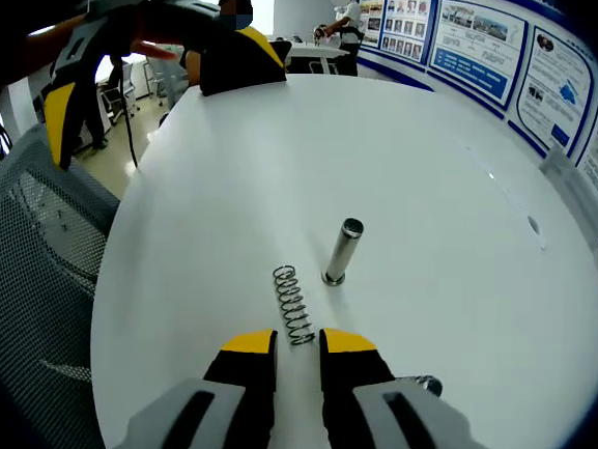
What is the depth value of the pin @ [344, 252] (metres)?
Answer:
0.119 metres
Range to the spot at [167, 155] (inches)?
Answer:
10.1 inches
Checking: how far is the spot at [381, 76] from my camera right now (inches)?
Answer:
109.8 inches
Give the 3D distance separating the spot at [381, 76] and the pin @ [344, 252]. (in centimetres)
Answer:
385.3 centimetres
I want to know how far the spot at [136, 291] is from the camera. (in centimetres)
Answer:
13.3 centimetres
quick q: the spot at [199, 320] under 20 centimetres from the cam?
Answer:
Yes
